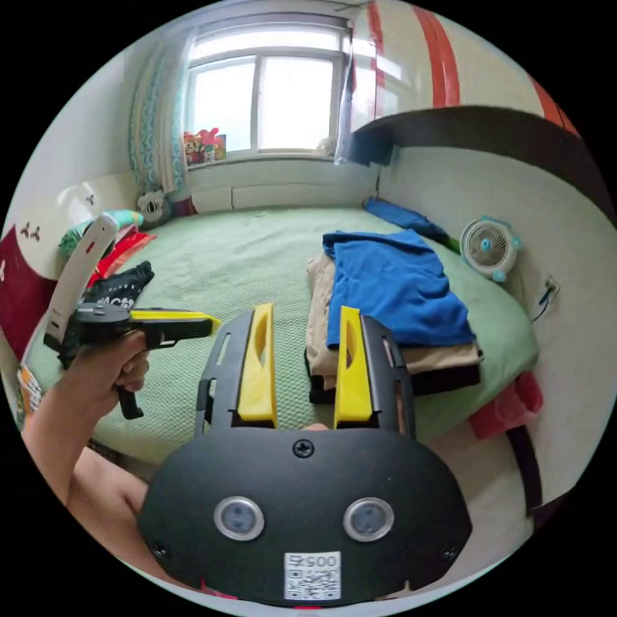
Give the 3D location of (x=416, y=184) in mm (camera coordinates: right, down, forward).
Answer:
(825, -1006, 1058)

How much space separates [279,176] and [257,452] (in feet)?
6.018

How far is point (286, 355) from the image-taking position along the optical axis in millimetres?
305

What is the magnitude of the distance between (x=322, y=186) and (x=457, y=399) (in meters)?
1.822

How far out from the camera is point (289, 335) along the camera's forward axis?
1.124 feet

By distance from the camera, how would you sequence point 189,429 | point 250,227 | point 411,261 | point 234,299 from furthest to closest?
point 250,227 → point 234,299 → point 411,261 → point 189,429

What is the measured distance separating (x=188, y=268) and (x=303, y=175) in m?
1.416

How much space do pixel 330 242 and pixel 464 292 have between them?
49.0 centimetres

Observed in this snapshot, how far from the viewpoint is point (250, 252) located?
0.635 metres

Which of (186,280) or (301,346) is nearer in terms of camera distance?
(301,346)

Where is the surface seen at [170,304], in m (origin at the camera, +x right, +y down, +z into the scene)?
(-0.379, -0.023, 0.399)

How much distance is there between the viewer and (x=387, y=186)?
54.93 inches

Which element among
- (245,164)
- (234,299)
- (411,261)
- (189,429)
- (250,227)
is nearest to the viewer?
(189,429)

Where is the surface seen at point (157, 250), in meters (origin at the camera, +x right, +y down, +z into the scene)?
(-0.835, -0.342, 0.734)

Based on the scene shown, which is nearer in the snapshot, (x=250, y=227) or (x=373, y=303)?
(x=373, y=303)

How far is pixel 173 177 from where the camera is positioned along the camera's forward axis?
1.002 meters

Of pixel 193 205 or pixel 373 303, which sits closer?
pixel 373 303

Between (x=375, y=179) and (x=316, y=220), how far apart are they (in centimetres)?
108.6

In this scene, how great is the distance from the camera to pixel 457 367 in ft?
0.689

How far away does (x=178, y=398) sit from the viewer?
235mm

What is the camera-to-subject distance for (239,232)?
0.859 meters

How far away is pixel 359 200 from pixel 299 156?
734mm

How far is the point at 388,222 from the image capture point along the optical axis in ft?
3.683
